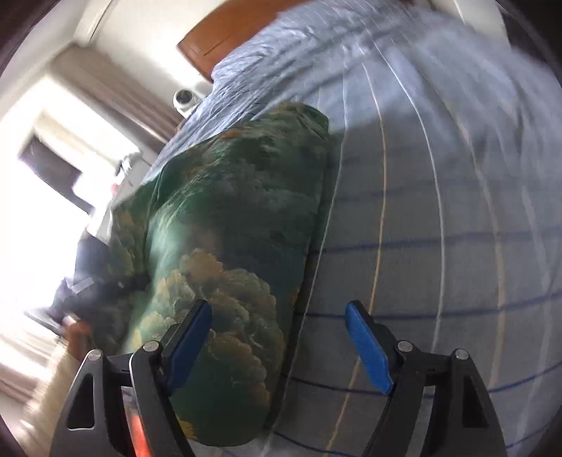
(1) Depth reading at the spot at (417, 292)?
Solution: 11.1 centimeters
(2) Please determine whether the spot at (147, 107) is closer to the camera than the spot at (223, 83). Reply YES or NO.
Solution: NO
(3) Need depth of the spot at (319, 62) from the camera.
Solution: 41.4 centimeters
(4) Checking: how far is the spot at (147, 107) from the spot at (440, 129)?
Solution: 234.5 centimeters
